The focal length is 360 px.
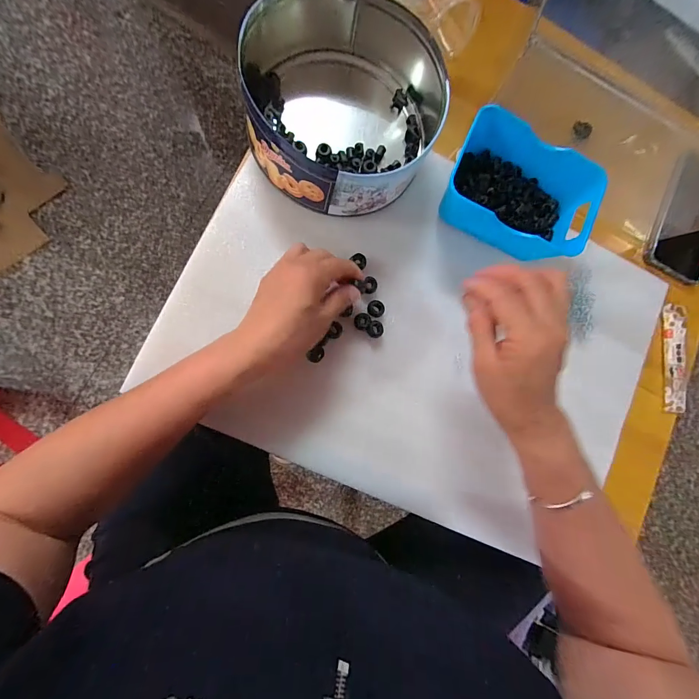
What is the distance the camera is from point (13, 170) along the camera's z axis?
83.7 cm

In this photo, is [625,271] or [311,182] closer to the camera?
[311,182]

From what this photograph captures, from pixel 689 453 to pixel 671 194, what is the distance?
92.5 centimetres

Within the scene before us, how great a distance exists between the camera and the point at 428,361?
379 mm

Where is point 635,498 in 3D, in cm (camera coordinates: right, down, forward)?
(35.3, 18.4, 43.9)

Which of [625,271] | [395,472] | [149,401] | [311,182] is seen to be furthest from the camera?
[625,271]

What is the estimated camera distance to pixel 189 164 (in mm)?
883

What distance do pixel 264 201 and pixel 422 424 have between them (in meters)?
0.285

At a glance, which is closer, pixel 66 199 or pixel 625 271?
pixel 625 271

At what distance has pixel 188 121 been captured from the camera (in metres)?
0.877

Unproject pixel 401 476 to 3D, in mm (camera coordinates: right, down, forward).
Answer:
(55, 133, 371)

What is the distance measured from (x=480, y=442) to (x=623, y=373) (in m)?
0.208

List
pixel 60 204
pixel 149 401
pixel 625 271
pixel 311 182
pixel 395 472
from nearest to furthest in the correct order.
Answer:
pixel 149 401 < pixel 311 182 < pixel 395 472 < pixel 625 271 < pixel 60 204

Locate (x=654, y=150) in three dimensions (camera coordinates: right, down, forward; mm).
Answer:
(376, -245, 437)

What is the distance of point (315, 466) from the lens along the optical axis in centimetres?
36.5

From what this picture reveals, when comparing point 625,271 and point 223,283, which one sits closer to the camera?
point 223,283

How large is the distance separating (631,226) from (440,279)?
28.8 centimetres

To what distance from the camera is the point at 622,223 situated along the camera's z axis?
1.536 feet

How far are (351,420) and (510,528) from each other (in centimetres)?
18.6

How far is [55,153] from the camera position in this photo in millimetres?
855

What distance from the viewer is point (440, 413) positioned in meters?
0.376

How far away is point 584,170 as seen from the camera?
0.352 m

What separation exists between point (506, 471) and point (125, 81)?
1.180 metres
